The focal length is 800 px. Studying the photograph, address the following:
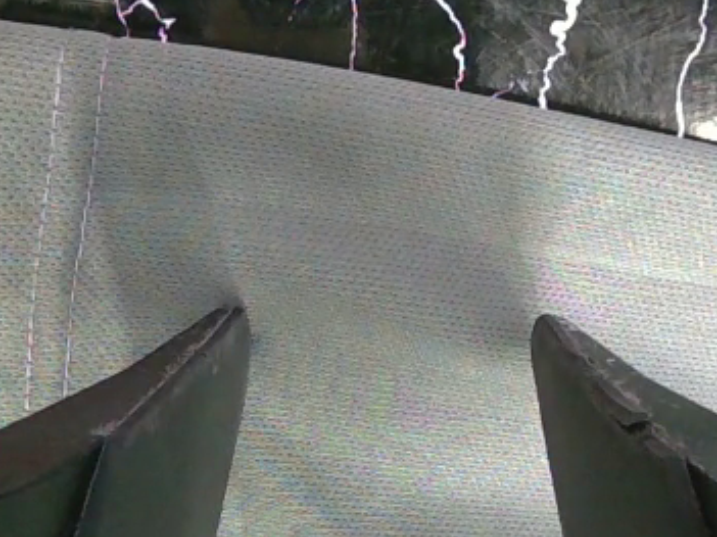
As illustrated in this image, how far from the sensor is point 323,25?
0.137m

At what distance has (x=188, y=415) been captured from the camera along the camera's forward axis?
0.368 feet

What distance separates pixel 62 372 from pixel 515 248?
0.088 meters

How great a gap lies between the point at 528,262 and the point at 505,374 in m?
0.024

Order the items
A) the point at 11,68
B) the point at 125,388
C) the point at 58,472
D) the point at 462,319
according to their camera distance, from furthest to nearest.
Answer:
the point at 462,319
the point at 11,68
the point at 125,388
the point at 58,472

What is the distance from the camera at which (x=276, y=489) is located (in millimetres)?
161

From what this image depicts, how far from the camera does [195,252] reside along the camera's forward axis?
146 mm

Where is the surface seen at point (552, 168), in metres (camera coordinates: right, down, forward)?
(0.037, -0.019, 0.148)

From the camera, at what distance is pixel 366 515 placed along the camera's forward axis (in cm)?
16.4

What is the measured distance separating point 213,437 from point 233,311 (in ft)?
0.082

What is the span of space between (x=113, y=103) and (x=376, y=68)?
4.6 centimetres

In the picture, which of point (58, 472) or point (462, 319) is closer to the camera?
point (58, 472)

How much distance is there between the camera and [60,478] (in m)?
0.072

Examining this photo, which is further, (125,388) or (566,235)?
(566,235)

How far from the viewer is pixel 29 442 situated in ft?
0.280

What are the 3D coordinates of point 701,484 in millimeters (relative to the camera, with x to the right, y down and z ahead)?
(32, 20, 74)

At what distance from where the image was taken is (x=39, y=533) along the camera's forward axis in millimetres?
67

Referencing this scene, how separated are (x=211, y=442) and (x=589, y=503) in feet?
0.190

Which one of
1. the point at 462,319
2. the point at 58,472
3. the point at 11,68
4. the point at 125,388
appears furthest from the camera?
the point at 462,319

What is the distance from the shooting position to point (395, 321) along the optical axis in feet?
0.504

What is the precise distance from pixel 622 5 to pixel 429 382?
0.080 meters

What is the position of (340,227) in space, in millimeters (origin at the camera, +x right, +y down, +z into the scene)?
(-3, -8, 147)

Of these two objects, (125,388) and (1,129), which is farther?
(1,129)
